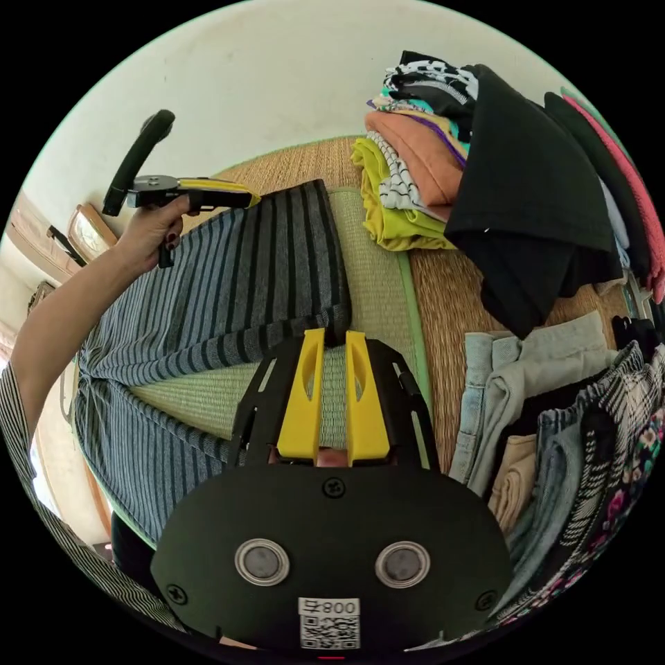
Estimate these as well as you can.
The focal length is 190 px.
| closest between point [268, 237] and point [389, 329] | point [389, 329] |
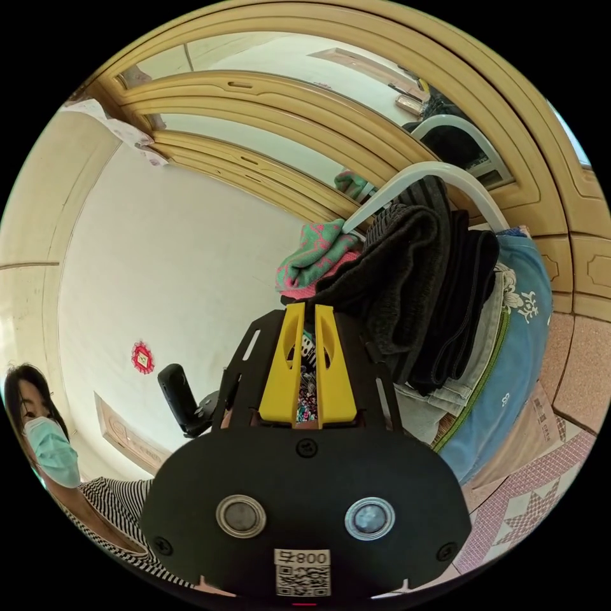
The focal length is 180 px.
| closest between point [438, 280] and point [199, 352] | point [438, 280] |
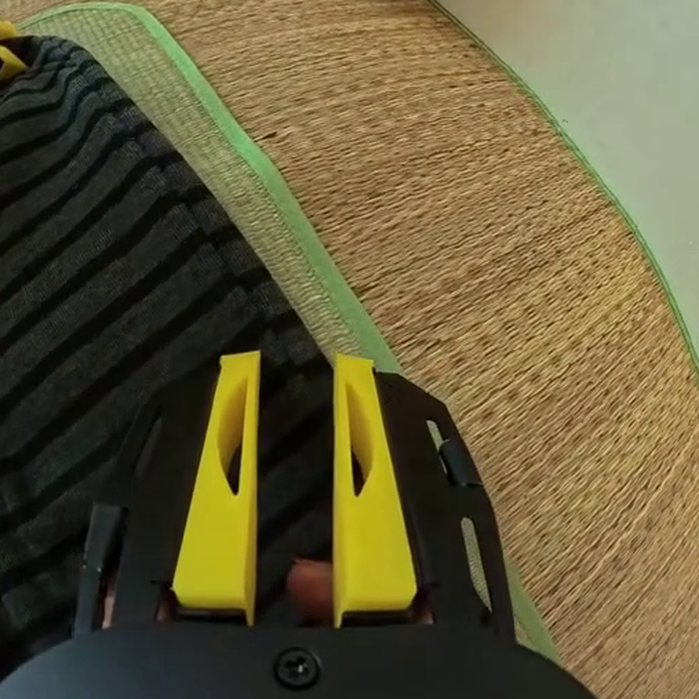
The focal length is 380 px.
| closest between point [386, 494] and point [82, 422] | point [386, 494] |
